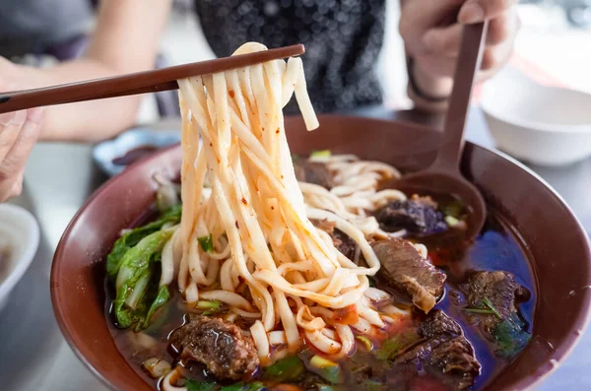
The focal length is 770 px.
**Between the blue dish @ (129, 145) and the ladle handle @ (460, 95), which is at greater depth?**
the blue dish

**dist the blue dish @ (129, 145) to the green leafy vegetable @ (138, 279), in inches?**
about 7.0 in

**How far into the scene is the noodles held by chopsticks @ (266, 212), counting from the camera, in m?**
about 0.370 m

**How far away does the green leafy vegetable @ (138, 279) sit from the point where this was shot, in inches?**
about 15.0 in

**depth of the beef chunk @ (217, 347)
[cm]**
about 34.0 cm

